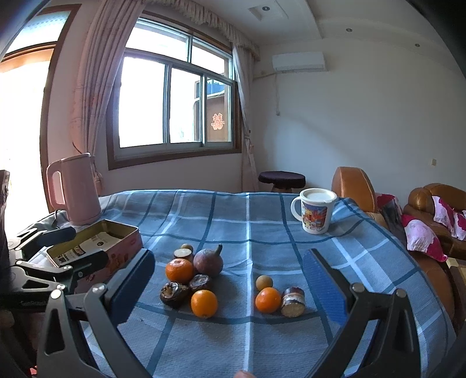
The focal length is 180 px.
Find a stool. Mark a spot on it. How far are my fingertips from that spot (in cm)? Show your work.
Where the fingertips would meet: pixel (229, 248), depth ≈ 12.9 cm
Stool: pixel (281, 178), depth ≈ 209.4 cm
Forward = object depth - fingertip depth = 209.4 - 12.9 = 196.5 cm
Right of the fingertips ≈ 65.9 cm
Down from the fingertips ≈ -28.9 cm
Total distance = √(forward² + right² + down²) = √(196.5² + 65.9² + (-28.9)²) = 209.3 cm
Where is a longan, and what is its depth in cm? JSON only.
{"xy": [264, 283], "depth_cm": 24.3}
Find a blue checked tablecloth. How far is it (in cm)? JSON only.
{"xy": [247, 227], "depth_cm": 45.7}
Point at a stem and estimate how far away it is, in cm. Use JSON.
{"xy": [219, 250], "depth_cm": 28.5}
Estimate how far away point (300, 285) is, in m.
0.25
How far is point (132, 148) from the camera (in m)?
1.31
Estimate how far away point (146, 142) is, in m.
1.46
